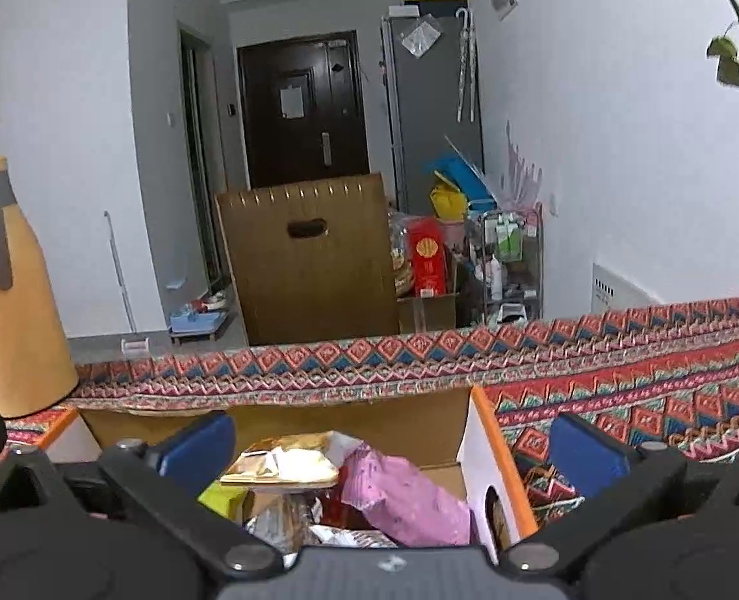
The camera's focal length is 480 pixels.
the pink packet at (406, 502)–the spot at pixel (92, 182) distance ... 285 cm
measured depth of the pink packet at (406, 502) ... 24 cm
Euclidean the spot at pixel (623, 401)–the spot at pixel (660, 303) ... 79 cm
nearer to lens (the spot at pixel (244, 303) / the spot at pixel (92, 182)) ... The spot at pixel (244, 303)
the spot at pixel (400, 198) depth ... 301 cm
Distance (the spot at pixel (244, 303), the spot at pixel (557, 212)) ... 122 cm
